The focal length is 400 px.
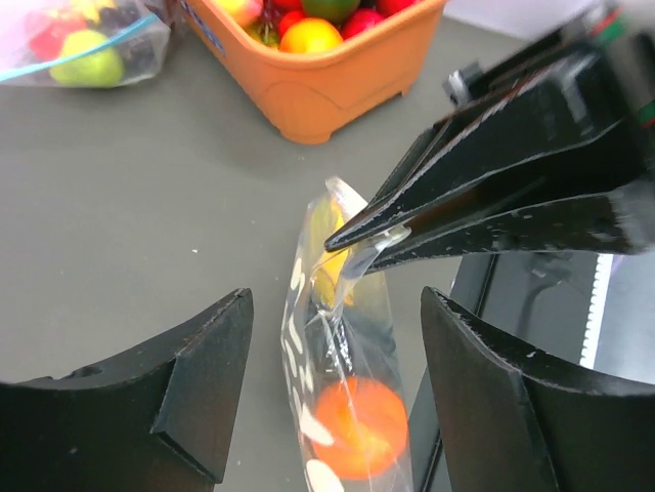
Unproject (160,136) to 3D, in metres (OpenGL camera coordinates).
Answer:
(-0.237, 0.151, -0.546)

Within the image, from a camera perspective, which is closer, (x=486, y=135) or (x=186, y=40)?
(x=486, y=135)

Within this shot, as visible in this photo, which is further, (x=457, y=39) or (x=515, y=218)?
(x=457, y=39)

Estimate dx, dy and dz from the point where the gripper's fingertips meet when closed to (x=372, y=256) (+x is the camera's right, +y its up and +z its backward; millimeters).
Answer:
(16, 15, -24)

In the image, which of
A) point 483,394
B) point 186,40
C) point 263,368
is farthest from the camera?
point 186,40

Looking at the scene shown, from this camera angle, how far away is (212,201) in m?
0.510

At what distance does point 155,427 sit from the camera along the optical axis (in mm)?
73

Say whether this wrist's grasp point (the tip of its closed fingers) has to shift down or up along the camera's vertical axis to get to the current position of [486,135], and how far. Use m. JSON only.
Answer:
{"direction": "up", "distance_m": 0.054}

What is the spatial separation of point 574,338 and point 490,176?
0.393 metres

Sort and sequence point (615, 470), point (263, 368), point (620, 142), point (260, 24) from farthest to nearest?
point (260, 24)
point (263, 368)
point (620, 142)
point (615, 470)

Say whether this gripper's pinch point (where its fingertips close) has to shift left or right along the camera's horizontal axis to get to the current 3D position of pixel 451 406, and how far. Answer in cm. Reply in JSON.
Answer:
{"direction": "right", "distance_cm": 3.2}

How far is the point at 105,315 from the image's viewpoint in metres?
0.454

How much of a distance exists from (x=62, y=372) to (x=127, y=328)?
78 millimetres

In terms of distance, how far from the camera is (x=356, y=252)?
180mm

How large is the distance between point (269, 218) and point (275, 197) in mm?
31

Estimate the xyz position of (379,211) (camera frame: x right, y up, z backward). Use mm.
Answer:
(19, 14, -164)

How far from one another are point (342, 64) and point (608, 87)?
34.2 cm

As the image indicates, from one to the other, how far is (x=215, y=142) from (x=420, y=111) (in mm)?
290

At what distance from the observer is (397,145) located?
545mm

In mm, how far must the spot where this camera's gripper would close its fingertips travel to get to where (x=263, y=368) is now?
317

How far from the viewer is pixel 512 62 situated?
0.462 ft

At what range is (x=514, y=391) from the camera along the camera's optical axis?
0.070 meters

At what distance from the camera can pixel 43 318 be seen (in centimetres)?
45.1

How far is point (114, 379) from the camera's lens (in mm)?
68

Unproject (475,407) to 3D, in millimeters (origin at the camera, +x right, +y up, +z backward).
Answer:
(33, -37, -90)

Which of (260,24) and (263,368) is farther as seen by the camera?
(260,24)

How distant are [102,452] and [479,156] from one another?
125 mm
